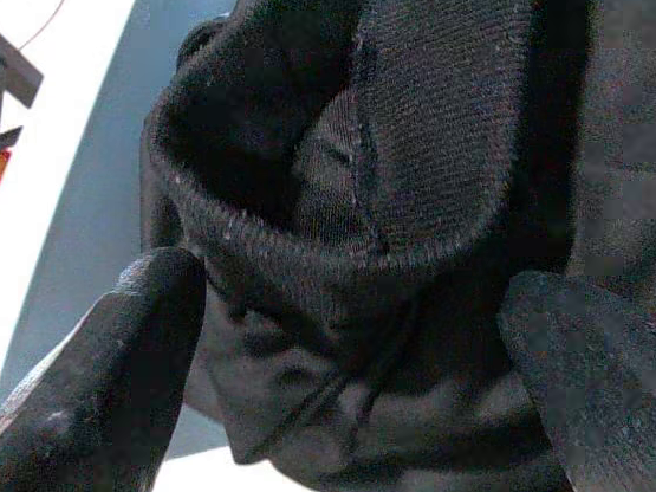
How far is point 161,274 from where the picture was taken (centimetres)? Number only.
8.1
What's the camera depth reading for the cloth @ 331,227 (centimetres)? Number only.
9.9
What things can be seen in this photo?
There is a dark fabric item with a ribbed band, two dark gripper fingers, a blue-grey surface, and part of a dark object at the left edge.
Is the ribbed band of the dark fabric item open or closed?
The ribbed band is open, showing the inside of the fabric.
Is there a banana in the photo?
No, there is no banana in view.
